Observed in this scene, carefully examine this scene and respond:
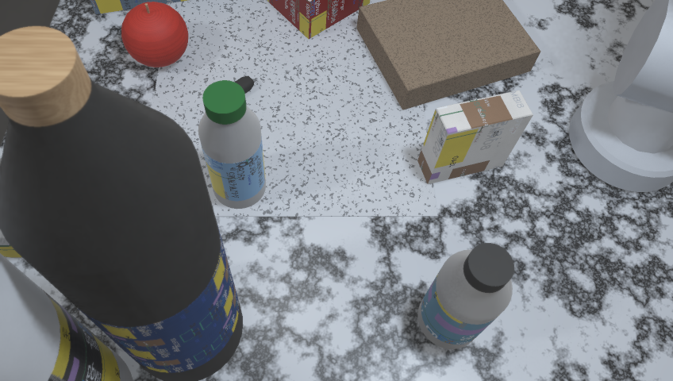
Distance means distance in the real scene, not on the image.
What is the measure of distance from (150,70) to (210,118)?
20.6 centimetres

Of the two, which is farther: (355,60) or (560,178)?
(355,60)

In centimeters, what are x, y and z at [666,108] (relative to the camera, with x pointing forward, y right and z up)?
(46.6, 26.8, 6.7)

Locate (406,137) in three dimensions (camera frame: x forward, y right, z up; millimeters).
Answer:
(558, 68, 51)

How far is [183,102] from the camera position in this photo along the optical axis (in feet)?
1.845

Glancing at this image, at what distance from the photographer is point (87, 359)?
334mm

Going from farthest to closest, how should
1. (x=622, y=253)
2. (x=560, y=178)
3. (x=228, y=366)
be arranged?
(x=560, y=178), (x=622, y=253), (x=228, y=366)

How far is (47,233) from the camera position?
223mm

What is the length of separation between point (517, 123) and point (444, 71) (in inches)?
4.30

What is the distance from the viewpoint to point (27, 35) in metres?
0.191

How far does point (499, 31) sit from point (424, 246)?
0.247m

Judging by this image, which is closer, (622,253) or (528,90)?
(622,253)

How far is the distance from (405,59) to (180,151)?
360 millimetres

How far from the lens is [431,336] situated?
17.97 inches

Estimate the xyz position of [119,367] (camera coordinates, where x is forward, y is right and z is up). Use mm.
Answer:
(404, -153, -125)

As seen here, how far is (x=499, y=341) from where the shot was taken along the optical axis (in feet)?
1.532

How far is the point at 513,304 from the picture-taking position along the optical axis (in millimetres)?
483

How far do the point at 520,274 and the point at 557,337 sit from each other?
0.194ft

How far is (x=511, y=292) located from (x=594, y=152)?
0.207 meters

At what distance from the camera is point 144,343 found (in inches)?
12.98

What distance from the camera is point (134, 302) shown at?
271 millimetres

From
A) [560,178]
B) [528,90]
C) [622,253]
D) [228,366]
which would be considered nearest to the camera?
[228,366]
